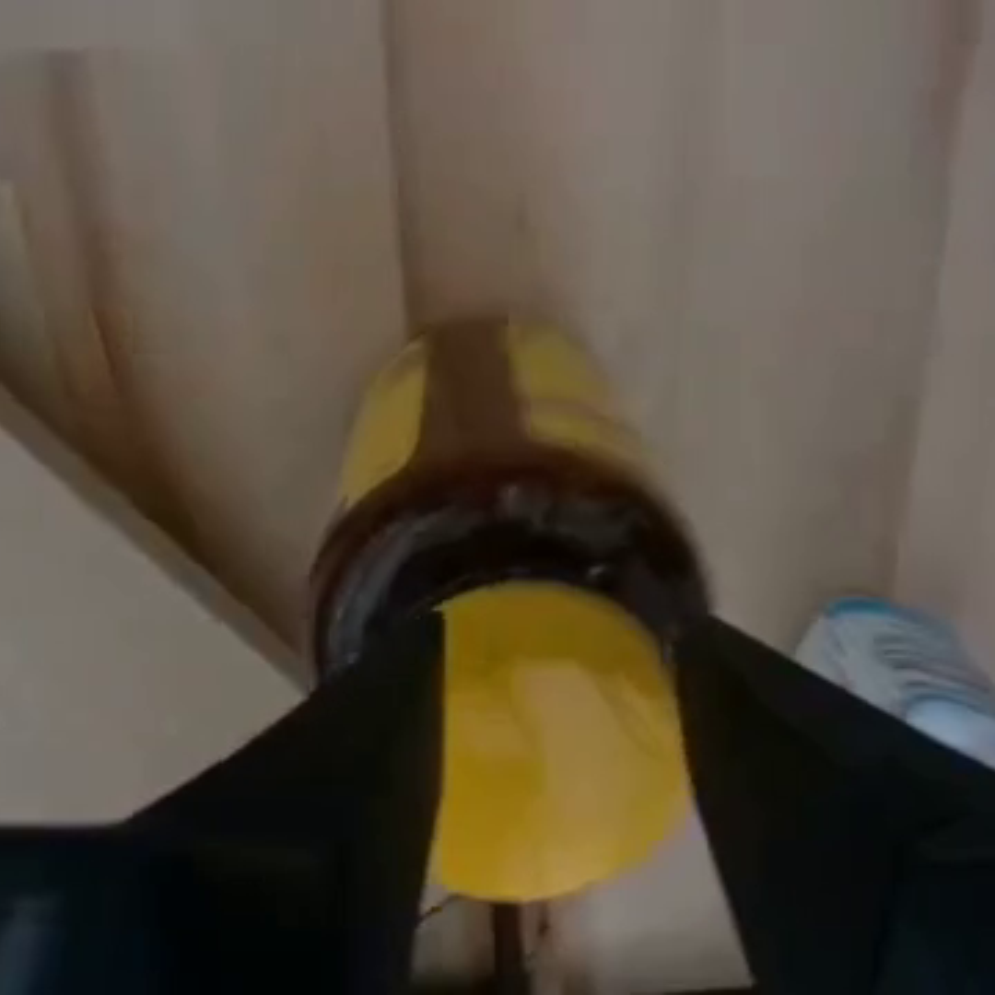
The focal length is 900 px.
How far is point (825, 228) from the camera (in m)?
0.23
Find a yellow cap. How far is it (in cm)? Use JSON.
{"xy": [562, 736], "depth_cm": 11.8}
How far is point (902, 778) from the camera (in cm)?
6.6
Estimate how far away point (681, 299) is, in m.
0.23
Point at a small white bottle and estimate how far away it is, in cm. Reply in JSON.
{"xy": [877, 648], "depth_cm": 25.5}
